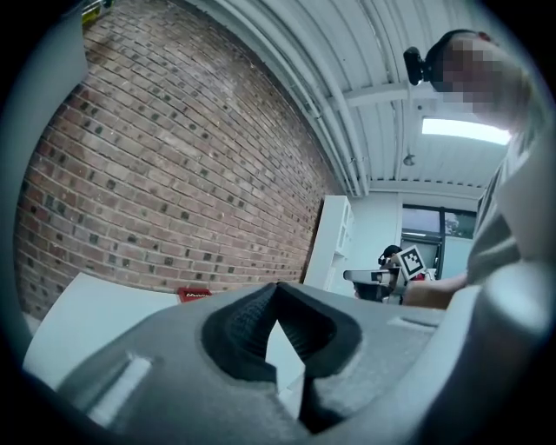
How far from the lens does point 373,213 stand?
219.3cm

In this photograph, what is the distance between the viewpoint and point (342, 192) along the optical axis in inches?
94.56

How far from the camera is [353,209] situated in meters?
2.409

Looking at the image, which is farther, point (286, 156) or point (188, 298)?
point (286, 156)

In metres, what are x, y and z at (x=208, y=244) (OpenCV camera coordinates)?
(-0.377, 0.128, 0.663)

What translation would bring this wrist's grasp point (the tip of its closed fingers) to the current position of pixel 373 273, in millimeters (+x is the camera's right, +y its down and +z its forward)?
(204, 62, 131)

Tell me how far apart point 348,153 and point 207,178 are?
5.610ft

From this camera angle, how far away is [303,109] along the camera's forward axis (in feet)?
3.842

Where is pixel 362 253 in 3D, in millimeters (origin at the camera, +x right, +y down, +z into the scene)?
(1490, 565, 2041)

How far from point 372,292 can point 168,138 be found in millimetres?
931

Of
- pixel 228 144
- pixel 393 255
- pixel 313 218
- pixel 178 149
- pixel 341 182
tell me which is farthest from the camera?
pixel 341 182

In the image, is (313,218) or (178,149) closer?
(178,149)

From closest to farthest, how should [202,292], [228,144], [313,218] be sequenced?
1. [202,292]
2. [228,144]
3. [313,218]

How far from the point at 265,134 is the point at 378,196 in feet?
8.296

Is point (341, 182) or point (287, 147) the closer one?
point (287, 147)

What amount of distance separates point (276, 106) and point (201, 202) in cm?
98.0

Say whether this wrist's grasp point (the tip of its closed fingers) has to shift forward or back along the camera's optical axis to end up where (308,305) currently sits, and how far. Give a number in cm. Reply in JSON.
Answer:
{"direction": "back", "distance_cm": 3.9}

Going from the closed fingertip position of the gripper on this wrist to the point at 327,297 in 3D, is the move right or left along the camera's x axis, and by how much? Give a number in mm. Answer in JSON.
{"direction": "right", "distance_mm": 25}

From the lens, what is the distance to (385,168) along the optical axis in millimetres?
1905

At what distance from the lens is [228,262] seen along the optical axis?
0.761 metres

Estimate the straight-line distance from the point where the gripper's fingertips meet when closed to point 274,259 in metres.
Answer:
1.009

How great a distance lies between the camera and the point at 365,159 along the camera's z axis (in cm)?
191.1

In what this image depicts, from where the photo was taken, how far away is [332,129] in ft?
4.476

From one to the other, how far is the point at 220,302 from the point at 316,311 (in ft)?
0.190

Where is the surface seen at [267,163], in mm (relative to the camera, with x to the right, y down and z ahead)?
(-78, -417, 902)

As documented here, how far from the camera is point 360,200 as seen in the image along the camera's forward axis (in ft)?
7.859

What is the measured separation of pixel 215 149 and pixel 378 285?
87.0 centimetres
